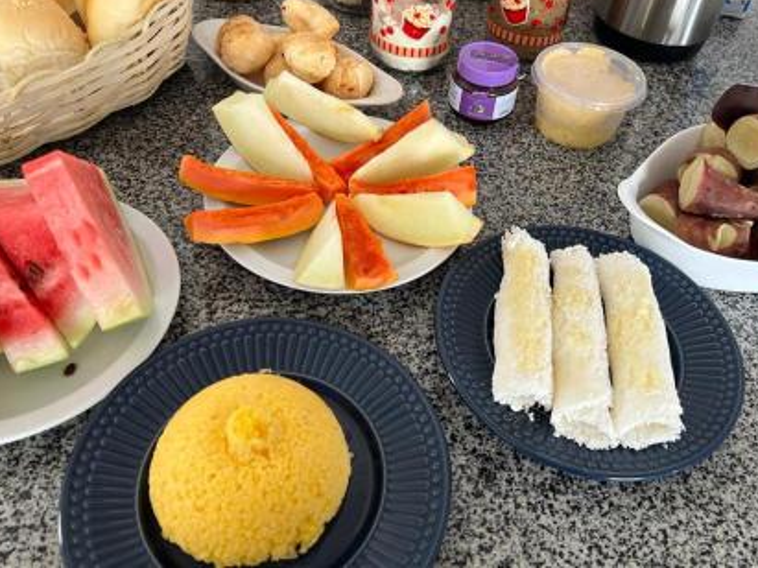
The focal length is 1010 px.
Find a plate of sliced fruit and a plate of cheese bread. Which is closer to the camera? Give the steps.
Plate of sliced fruit: pixel (334, 194), depth ≈ 93.7 cm
Plate of cheese bread: pixel (591, 353), depth ≈ 80.3 cm
Compare the depths: 80.3 < 93.7
Closer: plate of cheese bread
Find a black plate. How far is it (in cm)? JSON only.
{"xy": [686, 349], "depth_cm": 84.0}
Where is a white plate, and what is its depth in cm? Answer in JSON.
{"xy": [292, 246], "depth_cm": 90.3}
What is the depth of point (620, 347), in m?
0.818
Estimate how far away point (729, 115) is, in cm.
97.9
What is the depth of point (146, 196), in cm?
96.0
